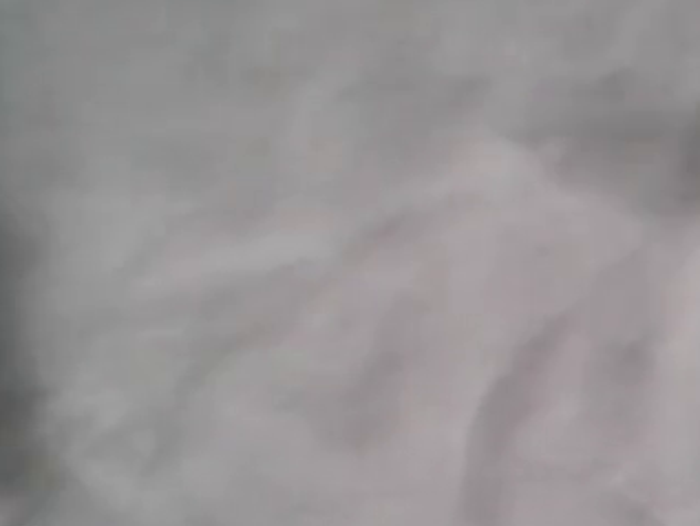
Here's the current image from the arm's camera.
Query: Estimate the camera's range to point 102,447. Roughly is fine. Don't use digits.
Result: One hundred forty-three millimetres
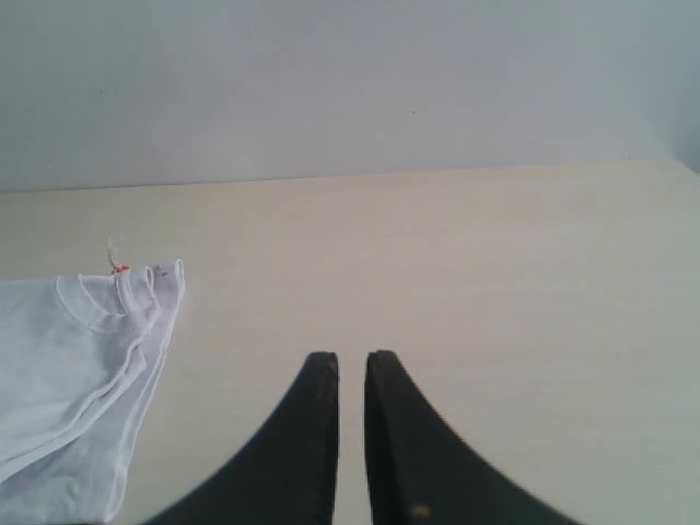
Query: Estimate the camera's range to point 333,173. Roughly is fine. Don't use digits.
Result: Six hundred eighty-seven millimetres
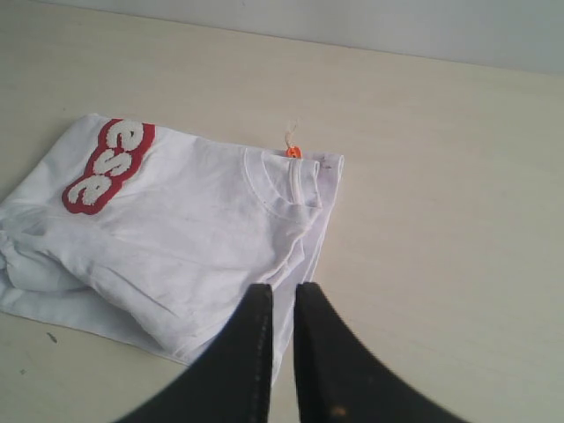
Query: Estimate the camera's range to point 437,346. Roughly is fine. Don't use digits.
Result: Three hundred forty-two millimetres
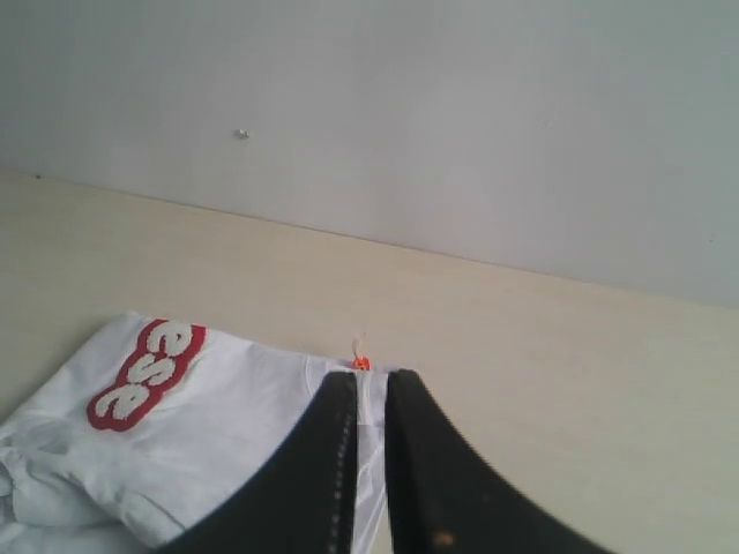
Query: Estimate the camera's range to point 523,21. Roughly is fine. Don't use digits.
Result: Four hundred ninety-one millimetres
